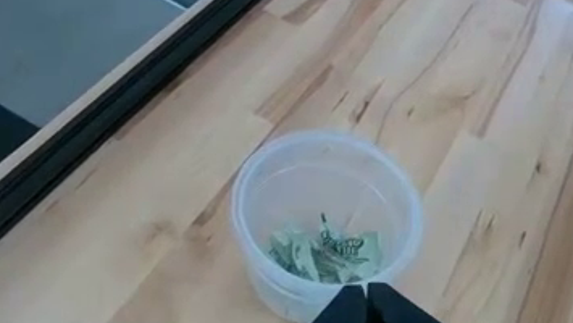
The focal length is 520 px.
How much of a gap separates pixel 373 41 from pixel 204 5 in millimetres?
161

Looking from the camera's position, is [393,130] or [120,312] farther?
[393,130]

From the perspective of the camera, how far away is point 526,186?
417 mm

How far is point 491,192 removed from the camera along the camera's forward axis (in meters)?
0.41

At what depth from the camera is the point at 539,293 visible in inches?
14.04

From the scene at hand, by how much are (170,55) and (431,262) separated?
0.886 ft

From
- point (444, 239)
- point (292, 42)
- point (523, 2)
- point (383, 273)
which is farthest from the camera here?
point (523, 2)

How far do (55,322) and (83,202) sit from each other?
8.7 centimetres

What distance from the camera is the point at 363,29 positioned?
52.0 centimetres

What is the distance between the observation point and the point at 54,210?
1.194ft

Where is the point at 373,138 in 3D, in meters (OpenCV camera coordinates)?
(0.073, -0.019, 0.434)

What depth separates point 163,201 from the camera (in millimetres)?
378

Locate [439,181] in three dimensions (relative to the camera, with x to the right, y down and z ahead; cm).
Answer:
(12.3, 1.6, 41.2)

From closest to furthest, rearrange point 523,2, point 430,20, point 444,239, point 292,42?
point 444,239 → point 292,42 → point 430,20 → point 523,2

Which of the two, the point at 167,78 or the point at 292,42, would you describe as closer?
the point at 167,78

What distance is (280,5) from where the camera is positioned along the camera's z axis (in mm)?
529

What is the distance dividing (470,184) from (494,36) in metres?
0.20

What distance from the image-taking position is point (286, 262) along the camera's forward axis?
346 mm

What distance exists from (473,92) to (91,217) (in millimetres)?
343

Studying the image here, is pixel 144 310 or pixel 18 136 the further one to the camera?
pixel 18 136

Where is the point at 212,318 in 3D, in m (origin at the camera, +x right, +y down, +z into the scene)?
(-0.047, 0.100, 0.326)

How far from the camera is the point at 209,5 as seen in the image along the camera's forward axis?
49.8cm

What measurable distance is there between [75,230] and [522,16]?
489 mm
